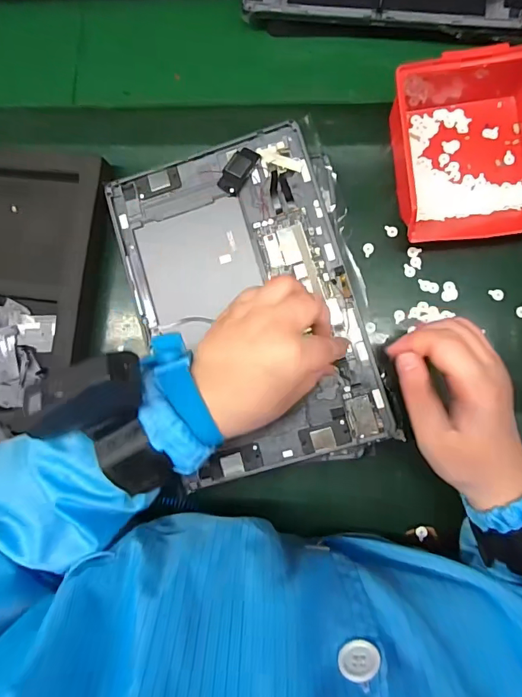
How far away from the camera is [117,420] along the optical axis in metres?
0.260

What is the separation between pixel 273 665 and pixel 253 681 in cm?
1.1

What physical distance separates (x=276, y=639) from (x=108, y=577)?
0.090 metres

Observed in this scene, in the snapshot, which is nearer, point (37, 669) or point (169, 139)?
point (37, 669)

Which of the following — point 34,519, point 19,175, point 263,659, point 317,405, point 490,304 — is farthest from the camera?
point 19,175

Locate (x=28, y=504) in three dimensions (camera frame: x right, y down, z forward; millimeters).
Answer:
(-136, 90, 263)

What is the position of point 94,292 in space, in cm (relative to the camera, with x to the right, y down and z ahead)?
(-15.4, -5.3, 40.2)

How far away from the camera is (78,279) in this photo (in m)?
0.384

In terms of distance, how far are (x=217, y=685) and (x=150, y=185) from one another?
0.327m

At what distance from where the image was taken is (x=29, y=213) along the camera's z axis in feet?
1.315

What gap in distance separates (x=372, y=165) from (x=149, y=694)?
15.25 inches

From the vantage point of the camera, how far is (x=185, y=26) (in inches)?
16.52

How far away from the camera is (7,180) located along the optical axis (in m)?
0.412

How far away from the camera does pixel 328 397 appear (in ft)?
1.098

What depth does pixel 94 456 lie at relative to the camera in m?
0.267

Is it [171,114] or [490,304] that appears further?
[171,114]

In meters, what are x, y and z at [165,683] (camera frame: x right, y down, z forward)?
(-0.039, 0.134, 0.187)

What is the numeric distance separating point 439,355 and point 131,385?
7.21 inches

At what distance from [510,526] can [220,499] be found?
212mm

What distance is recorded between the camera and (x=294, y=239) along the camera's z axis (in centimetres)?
33.7

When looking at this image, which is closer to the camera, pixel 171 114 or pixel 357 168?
pixel 357 168

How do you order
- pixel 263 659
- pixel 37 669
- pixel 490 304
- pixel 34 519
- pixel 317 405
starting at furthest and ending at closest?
1. pixel 490 304
2. pixel 317 405
3. pixel 34 519
4. pixel 263 659
5. pixel 37 669

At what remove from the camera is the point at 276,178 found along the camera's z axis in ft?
1.109
